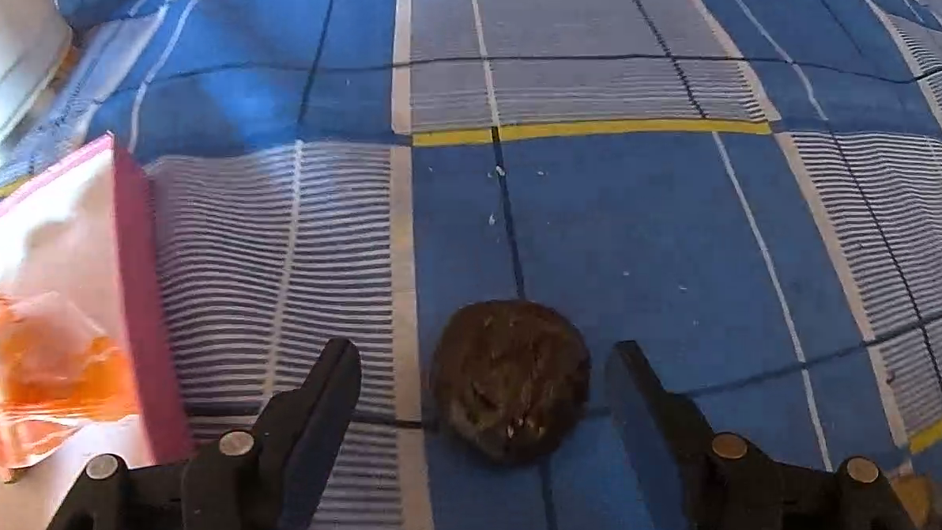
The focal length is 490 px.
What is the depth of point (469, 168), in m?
0.182
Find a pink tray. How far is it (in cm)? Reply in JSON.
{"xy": [141, 293], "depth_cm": 12.8}
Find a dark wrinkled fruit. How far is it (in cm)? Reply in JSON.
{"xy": [510, 380], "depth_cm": 11.7}
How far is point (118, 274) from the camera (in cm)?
11.7
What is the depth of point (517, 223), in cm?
16.9
